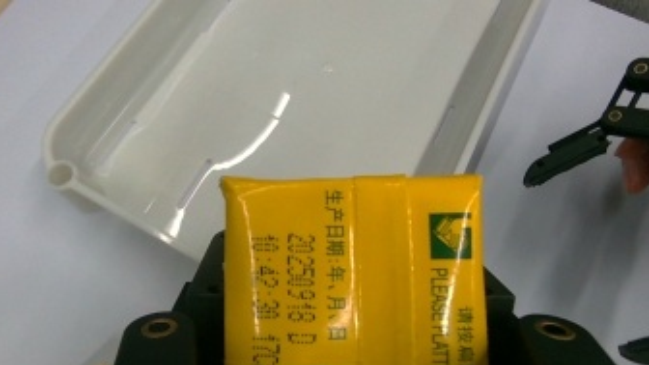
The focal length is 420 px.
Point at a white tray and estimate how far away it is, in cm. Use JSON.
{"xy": [271, 89], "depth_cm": 28.2}
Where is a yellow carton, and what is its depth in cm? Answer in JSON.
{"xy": [358, 319], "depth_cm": 6.7}
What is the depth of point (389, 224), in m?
0.07
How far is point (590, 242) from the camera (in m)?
0.27
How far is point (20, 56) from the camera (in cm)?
27.4
